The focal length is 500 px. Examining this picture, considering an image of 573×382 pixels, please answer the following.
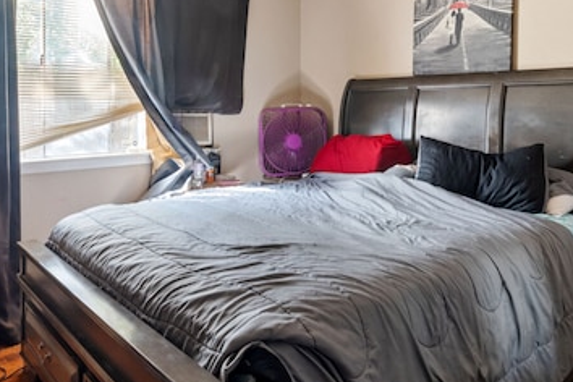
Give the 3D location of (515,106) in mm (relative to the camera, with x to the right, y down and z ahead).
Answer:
(1260, -484, 2849)

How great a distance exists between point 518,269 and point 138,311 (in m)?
1.33

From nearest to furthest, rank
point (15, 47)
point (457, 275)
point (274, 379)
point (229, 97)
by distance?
point (274, 379)
point (457, 275)
point (15, 47)
point (229, 97)

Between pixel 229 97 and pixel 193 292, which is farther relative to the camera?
pixel 229 97

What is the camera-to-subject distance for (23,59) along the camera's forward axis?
2728 mm

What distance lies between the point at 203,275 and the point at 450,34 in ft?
7.93

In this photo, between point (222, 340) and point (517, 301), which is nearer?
point (222, 340)

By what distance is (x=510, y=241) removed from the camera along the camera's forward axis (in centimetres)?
198

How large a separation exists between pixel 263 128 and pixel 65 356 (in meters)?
2.26

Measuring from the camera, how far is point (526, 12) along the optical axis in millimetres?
2870

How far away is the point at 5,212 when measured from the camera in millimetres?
2624

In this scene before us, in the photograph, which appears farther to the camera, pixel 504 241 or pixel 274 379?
pixel 504 241

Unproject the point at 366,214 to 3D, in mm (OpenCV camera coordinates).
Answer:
(352, 96, 2315)

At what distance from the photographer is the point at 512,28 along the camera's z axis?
2.92 metres

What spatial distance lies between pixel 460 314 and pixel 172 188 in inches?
85.1

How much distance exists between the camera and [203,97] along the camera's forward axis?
3470 mm

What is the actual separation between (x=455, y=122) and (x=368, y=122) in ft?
2.09

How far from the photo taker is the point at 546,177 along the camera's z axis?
8.28 ft

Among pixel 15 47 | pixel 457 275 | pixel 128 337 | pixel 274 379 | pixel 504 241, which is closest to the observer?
pixel 274 379

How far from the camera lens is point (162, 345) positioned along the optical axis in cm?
135

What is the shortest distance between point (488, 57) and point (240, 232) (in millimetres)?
1996

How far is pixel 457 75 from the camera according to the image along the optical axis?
123 inches

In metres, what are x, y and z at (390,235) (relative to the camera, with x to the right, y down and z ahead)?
(0.39, 0.16, 2.00)
